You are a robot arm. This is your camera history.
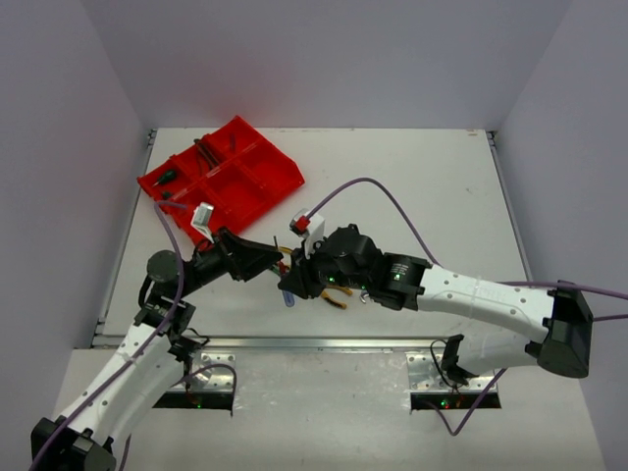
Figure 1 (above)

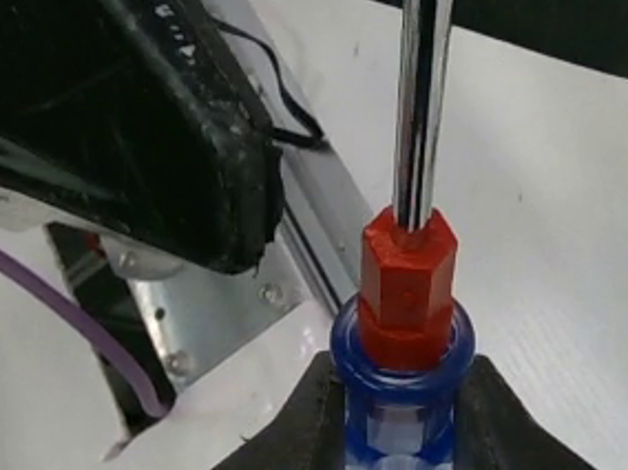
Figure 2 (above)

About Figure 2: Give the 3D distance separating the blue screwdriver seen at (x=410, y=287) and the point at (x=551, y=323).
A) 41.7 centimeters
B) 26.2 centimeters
B
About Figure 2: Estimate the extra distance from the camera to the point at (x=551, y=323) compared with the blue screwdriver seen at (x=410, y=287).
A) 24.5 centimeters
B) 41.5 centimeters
A
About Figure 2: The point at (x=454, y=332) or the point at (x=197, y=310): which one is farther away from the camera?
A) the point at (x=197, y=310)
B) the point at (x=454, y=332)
A
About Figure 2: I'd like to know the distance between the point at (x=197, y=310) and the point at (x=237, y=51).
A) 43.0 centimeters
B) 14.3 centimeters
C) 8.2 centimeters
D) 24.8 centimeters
B
